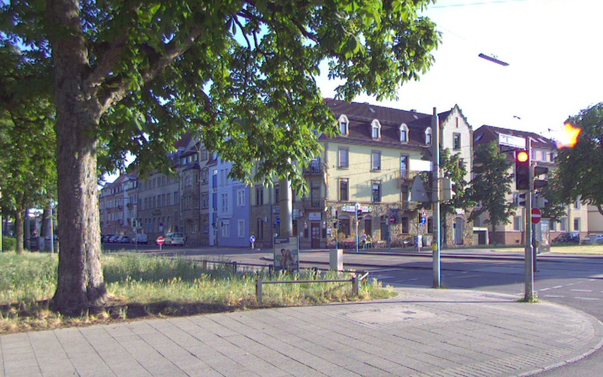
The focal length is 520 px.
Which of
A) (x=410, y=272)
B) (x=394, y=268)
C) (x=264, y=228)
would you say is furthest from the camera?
(x=264, y=228)

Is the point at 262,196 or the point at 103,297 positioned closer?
the point at 103,297

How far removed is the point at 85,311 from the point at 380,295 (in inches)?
206

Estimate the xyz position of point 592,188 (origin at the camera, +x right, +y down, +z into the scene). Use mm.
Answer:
(32301, 24, 56619)

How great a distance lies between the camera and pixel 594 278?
47.6 ft

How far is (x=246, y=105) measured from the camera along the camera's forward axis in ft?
38.5

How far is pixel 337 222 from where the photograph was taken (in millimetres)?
65047

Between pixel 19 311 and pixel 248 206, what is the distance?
58.8m

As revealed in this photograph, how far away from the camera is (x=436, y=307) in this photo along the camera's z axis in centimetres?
874

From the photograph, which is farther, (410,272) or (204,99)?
(410,272)

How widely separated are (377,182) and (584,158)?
23277 millimetres

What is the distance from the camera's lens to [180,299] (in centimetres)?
823

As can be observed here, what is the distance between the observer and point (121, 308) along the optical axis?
7668mm

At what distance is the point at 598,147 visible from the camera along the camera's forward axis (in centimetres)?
6228

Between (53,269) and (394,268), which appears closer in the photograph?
(53,269)

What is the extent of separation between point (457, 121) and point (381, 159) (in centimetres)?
1386

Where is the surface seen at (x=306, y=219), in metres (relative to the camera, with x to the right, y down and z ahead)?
(0.62, 3.24, 55.87)

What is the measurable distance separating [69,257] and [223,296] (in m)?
2.51

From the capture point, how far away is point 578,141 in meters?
59.8

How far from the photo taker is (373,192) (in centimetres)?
5962

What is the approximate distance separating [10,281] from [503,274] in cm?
1381

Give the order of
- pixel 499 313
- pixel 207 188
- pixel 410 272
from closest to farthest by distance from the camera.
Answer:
1. pixel 499 313
2. pixel 410 272
3. pixel 207 188

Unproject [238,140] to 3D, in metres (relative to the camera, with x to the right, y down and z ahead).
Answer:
(-1.50, -1.09, 12.41)
